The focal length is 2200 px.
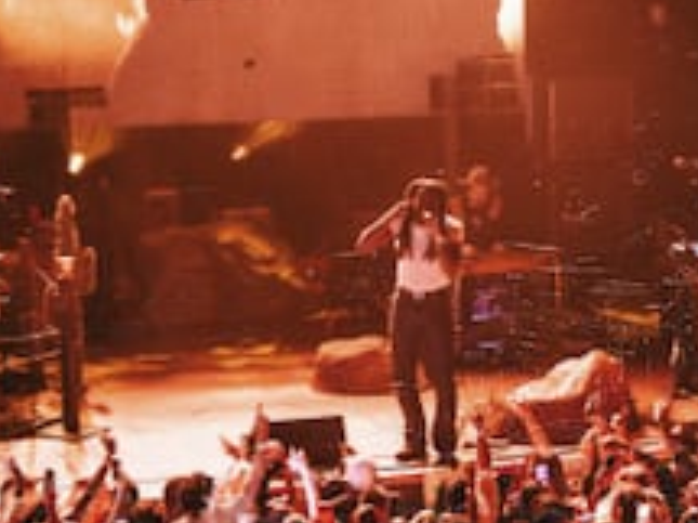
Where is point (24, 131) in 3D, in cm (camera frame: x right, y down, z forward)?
(-279, -112, 1926)

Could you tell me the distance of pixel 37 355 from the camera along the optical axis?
1613 cm

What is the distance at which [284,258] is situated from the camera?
19.3 m

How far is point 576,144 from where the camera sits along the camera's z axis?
1978cm

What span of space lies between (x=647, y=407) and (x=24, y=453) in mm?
4220

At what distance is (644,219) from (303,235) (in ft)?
10.1

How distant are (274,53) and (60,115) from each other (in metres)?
1.94

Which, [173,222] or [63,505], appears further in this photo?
[173,222]

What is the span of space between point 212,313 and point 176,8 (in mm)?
2693

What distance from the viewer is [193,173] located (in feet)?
64.4

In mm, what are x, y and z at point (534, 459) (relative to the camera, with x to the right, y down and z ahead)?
(1021, 1094, 12093)

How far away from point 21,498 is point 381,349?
226 inches

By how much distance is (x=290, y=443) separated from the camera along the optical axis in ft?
42.9

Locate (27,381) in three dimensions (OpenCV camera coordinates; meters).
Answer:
(-2.31, 0.87, 16.04)

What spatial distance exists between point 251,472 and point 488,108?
932cm

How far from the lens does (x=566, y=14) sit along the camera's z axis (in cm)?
1969

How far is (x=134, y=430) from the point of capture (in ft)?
49.7

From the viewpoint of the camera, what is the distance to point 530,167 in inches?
782

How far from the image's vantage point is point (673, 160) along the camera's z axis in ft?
65.2

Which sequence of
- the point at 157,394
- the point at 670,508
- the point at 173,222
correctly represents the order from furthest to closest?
the point at 173,222, the point at 157,394, the point at 670,508

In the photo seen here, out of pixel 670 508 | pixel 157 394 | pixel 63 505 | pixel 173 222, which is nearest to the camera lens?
pixel 670 508

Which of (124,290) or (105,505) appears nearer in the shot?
(105,505)
